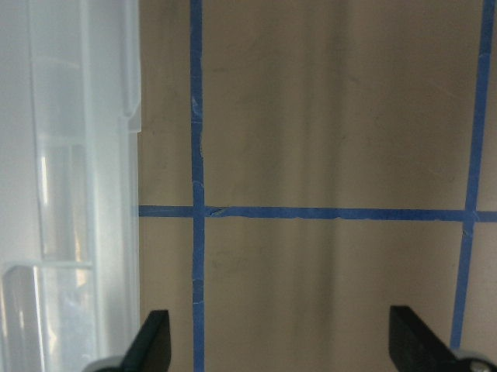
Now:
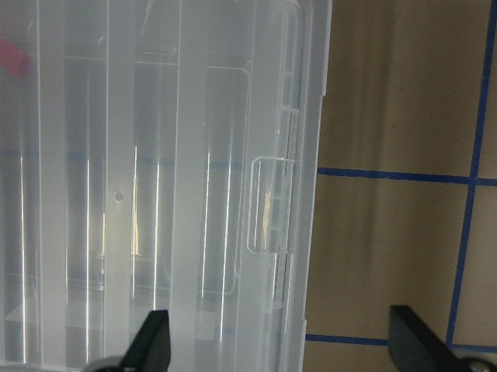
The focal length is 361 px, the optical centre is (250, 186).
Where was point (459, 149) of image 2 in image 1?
[448, 171]
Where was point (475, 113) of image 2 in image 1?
[470, 114]
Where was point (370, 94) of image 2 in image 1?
[308, 92]
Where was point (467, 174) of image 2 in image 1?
[462, 207]
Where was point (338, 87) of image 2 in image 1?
[258, 83]
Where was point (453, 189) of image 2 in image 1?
[441, 229]
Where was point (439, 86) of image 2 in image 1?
[414, 75]
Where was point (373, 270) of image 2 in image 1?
[328, 352]
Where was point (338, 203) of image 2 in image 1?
[272, 258]
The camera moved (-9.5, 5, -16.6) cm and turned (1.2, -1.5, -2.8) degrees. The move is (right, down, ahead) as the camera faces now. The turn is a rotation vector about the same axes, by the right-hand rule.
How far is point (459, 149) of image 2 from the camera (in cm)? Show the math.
Match in image 1: (448, 171)
Lens distortion: small
With the camera's turn undone = (448, 171) rotated by (-1.2, 1.5, 2.8) degrees = (461, 188)
Parallax in y = 188 − 149 = 39 px
Pixels from centre = 188 − 186 = 2 px
Depth = (focal length × move down − pixels from centre × move ahead) ÷ parallax = (361 × 5 − 2 × (-16.6)) ÷ 39 = (1805 − (-33.2)) ÷ 39 = 1838.2 ÷ 39 = 47.1 cm
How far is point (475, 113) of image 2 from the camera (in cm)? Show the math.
Match in image 1: (470, 114)
Lens distortion: small
With the camera's turn undone = (470, 114) rotated by (-1.2, 1.5, 2.8) degrees = (485, 132)
Parallax in y = 132 − 113 = 19 px
Pixels from centre = 132 − 186 = -54 px
Depth = (focal length × move down − pixels from centre × move ahead) ÷ parallax = (361 × 5 − (-54) × (-16.6)) ÷ 19 = (1805 − 896.4) ÷ 19 = 908.6 ÷ 19 = 47.8 cm
